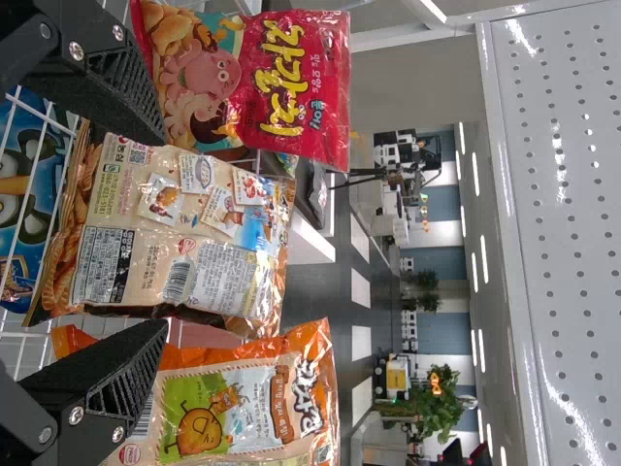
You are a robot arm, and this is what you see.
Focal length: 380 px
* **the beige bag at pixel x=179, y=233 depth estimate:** 0.316 m.
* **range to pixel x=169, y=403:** 0.284 m.
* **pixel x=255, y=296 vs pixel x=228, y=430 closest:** Pixel x=228, y=430.
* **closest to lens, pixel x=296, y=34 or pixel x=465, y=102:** Pixel x=296, y=34.
